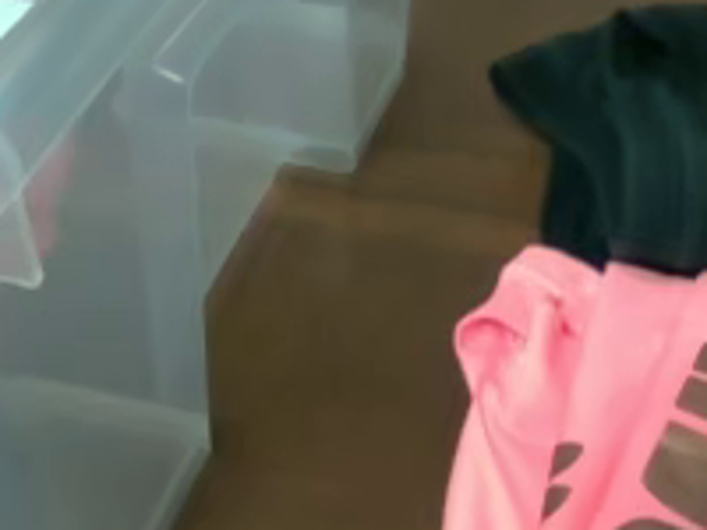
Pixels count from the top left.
Along the viewing direction, how far away is the surface at [503, 217]? Use a full sentence.
The z-distance from the camera to the surface at [503, 217] is 33.2 cm.
Which is further into the scene, the surface at [606, 143] or the surface at [524, 358]? Use a full sentence.
Between the surface at [524, 358] and the surface at [606, 143], the one that lies farther from the camera is the surface at [606, 143].
Please report the distance between the lens and the surface at [687, 404]. Use a full sentence.
The camera is separated from the surface at [687, 404] by 21.6 cm.
Of the surface at [281, 337] and the surface at [425, 157], which is a longer way from the camera? Use a full sentence.
As for the surface at [281, 337] and the surface at [425, 157], the farther away is the surface at [425, 157].
depth from camera for the surface at [669, 245]
Use a full sentence.
The distance from the camera to the surface at [669, 245] is 27.0 cm.
